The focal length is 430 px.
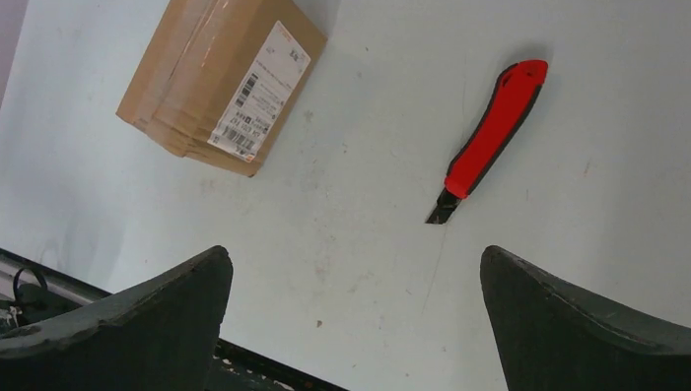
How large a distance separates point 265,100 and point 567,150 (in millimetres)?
291

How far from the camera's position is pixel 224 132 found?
39.9 centimetres

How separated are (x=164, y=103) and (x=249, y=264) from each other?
194mm

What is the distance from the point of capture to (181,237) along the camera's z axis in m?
0.512

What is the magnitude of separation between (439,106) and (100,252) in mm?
461

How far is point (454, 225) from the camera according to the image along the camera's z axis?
0.410 metres

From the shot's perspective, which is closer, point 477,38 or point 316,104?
point 477,38

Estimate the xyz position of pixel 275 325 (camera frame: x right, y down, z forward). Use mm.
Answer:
(-76, 142, 461)

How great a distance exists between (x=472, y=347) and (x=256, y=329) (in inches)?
9.08

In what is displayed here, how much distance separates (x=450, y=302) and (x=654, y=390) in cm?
35.7

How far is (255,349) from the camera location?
18.38 inches

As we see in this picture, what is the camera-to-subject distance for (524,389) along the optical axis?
10.8cm

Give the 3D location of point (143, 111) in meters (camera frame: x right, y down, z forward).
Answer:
(-0.184, -0.076, 0.390)

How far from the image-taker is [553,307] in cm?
9.2

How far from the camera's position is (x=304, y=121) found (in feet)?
1.553

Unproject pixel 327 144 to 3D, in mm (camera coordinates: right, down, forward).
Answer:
(-19, -55, 462)

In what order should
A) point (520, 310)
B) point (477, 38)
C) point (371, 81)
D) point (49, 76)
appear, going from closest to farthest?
point (520, 310), point (477, 38), point (371, 81), point (49, 76)

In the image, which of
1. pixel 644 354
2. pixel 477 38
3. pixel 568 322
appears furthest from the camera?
pixel 477 38

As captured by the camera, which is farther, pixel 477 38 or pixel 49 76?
pixel 49 76

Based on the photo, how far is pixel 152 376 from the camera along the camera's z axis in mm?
95

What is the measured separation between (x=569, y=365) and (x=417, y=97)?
0.376 metres

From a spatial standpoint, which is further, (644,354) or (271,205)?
(271,205)

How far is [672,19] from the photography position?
0.366 m
